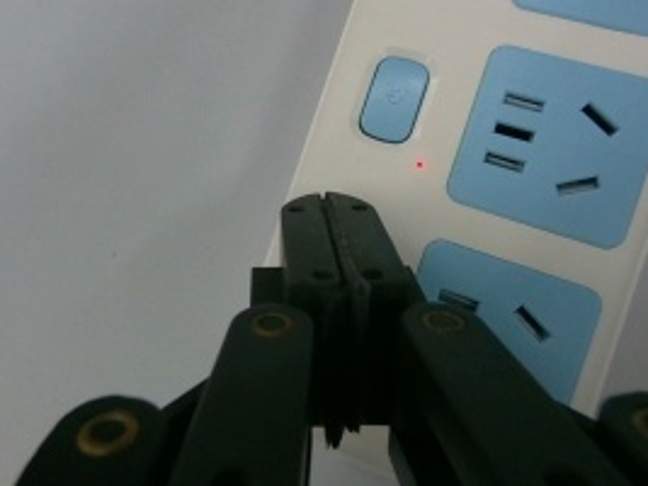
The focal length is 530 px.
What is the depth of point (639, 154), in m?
0.101
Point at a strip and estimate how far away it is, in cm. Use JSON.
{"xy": [350, 190], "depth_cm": 11.3}
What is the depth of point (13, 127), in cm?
17.0
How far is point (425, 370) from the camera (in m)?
0.064
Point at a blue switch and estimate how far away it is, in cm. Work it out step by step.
Location: (394, 95)
Edge pixels: (380, 140), (407, 60)
Apparent size = √((407 − 380)² + (140 − 60)²) = 84 px
Actual size ≈ 1.8 cm
Distance = focal length × actual size ÷ apparent size = 530 × 1.8 ÷ 84 = 11.4 cm
